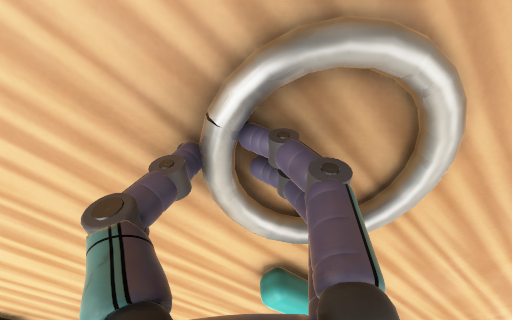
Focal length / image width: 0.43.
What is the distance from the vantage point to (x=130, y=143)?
9.6 cm

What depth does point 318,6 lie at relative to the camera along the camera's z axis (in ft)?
0.231

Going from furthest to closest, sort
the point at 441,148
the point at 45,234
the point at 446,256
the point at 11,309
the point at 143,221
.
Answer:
the point at 11,309 > the point at 446,256 > the point at 45,234 > the point at 441,148 > the point at 143,221

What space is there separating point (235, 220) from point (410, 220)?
10.0cm

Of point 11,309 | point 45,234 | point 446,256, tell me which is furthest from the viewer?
point 11,309

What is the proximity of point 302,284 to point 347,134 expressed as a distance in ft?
0.348

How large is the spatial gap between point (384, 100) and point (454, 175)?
6.1 cm

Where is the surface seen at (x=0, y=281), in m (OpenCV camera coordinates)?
(-0.170, 0.081, 0.153)

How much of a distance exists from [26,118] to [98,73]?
37 mm

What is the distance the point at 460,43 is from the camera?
3.06 inches

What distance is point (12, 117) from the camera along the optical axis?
0.088 m

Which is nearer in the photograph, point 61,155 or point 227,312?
point 61,155

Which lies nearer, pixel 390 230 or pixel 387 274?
pixel 390 230

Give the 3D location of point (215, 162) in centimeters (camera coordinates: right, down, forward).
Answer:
(-1.5, 0.1, 8.7)

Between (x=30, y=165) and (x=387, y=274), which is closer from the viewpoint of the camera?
(x=30, y=165)

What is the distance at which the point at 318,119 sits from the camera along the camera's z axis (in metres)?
0.092

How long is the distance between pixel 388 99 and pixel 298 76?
4.1 centimetres

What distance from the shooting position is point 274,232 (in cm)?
11.2

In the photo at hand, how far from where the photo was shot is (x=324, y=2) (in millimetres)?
70

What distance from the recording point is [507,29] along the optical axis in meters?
0.076

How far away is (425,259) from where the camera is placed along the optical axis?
0.155 metres

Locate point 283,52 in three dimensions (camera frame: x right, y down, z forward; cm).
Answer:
(0.8, -3.1, 6.6)

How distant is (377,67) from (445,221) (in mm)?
113
